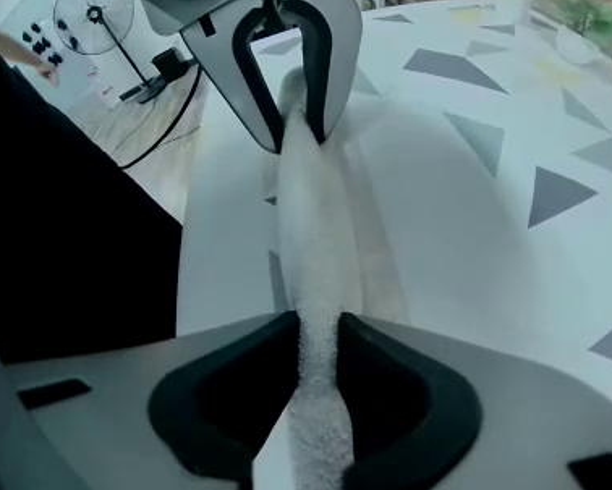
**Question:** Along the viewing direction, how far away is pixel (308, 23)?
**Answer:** 108 millimeters

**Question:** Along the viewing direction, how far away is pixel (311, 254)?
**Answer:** 130 millimeters

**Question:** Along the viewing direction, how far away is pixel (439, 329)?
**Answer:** 123 millimeters

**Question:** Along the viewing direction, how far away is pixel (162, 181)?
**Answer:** 1359 millimeters

